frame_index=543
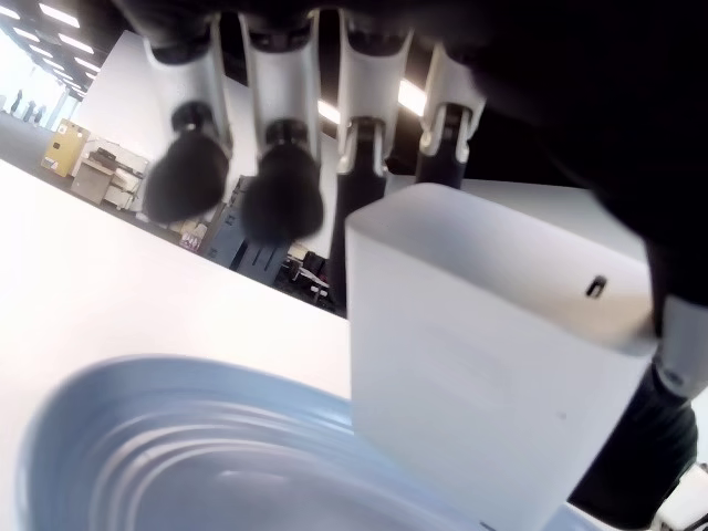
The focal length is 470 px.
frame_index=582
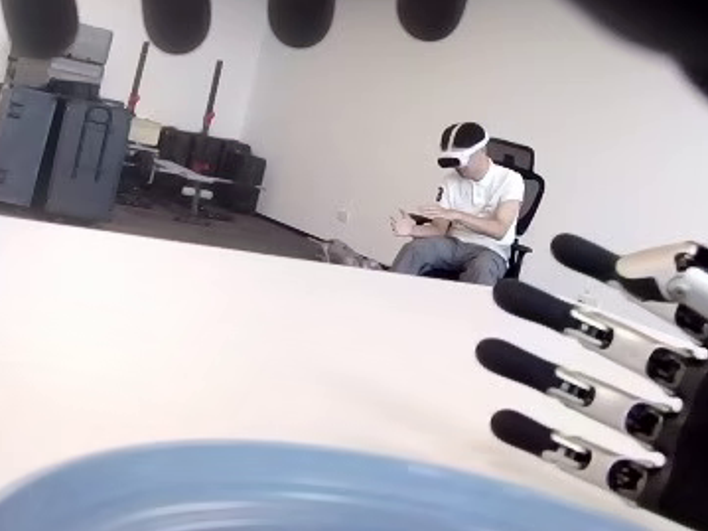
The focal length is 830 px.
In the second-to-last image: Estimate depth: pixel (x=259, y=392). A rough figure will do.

That's 164 millimeters.

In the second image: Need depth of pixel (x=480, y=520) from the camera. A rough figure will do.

Looks like 229 millimeters.

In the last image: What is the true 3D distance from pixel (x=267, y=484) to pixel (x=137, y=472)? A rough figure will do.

I get 39 millimeters.

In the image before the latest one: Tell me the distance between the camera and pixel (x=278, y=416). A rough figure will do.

Roughly 170 millimeters from the viewpoint.

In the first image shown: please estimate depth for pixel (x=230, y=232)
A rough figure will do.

It's about 4988 millimeters away.

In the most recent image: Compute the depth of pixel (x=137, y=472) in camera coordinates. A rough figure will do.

Roughly 178 millimeters.

